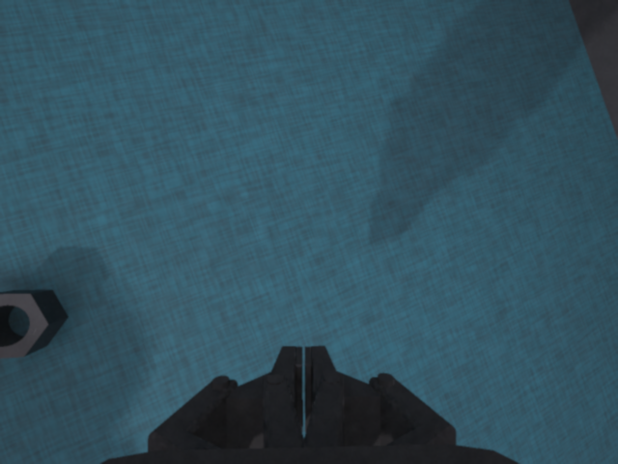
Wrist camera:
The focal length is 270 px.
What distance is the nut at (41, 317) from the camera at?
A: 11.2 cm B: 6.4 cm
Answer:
A
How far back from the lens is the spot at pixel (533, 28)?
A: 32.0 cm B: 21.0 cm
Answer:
B
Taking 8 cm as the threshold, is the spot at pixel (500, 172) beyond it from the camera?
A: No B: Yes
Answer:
B
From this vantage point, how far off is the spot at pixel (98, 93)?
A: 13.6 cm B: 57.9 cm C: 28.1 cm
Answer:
A
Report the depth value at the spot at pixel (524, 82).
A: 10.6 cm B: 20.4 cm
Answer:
B
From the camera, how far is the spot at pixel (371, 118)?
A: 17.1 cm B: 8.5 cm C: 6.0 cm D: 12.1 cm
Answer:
A
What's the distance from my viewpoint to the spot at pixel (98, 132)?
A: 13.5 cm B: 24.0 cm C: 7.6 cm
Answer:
A
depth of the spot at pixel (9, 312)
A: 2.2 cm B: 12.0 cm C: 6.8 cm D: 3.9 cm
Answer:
B
